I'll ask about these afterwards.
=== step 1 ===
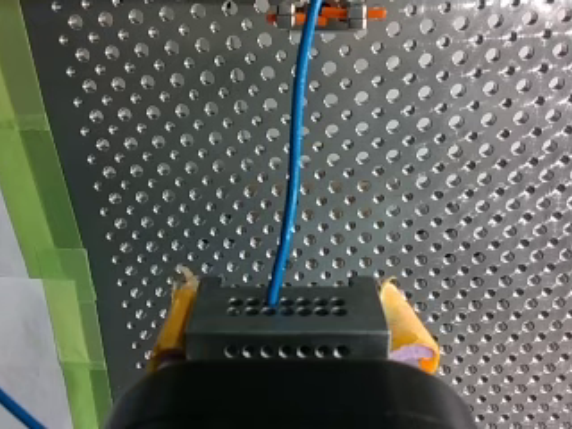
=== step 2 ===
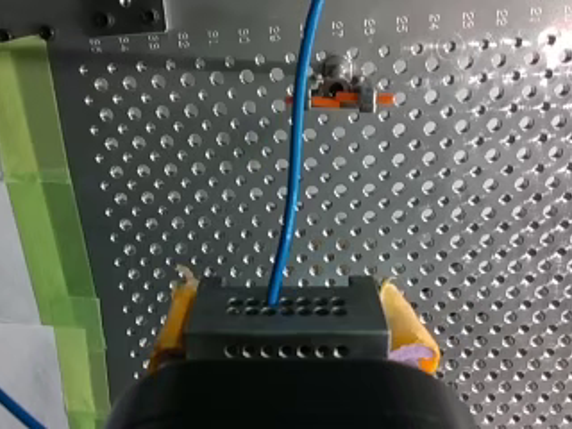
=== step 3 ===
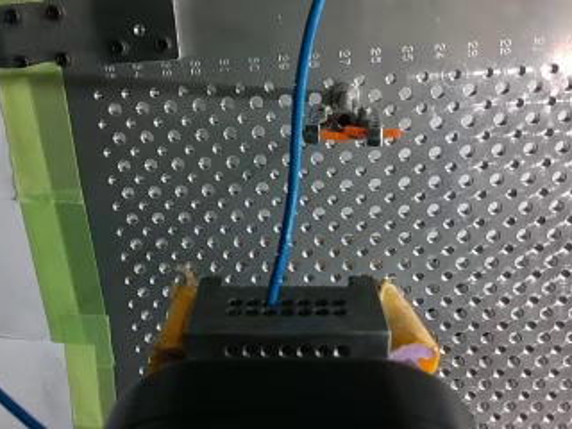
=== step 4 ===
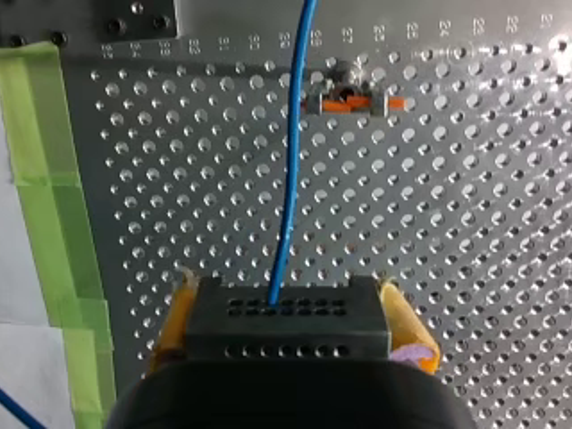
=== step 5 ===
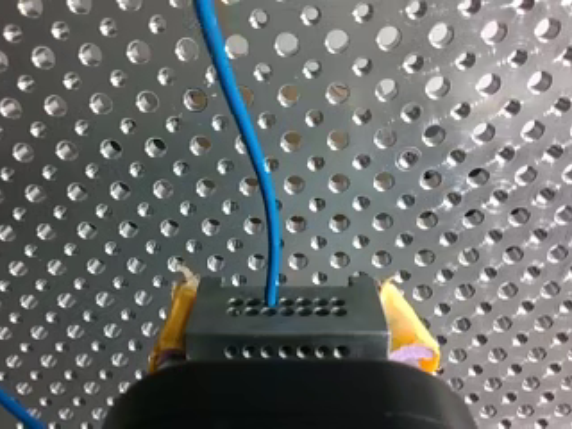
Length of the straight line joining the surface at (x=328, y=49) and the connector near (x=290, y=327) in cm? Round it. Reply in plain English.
Estimated: 14cm.
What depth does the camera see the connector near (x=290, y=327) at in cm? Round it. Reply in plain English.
I'd say 11cm.
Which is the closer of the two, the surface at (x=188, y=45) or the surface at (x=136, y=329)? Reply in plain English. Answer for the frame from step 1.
It looks like the surface at (x=188, y=45) is nearer.
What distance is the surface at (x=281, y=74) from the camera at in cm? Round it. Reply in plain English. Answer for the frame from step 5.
22cm or so.
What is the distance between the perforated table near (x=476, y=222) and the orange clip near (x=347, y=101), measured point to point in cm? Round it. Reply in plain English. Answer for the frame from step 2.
The distance is about 21cm.
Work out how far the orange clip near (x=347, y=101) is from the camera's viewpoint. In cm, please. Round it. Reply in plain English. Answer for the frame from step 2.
20cm.
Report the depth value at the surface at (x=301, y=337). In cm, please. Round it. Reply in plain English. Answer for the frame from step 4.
It's roughly 10cm from the lens.
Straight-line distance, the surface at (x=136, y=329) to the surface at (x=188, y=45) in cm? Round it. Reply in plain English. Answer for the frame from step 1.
roughly 23cm
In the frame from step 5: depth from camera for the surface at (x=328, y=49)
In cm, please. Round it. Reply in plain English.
Estimated at 22cm.
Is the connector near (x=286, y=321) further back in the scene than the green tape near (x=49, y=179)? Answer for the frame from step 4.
no
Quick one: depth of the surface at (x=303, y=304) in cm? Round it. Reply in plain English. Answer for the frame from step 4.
It's about 11cm away.
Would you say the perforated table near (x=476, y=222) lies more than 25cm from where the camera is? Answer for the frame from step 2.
yes
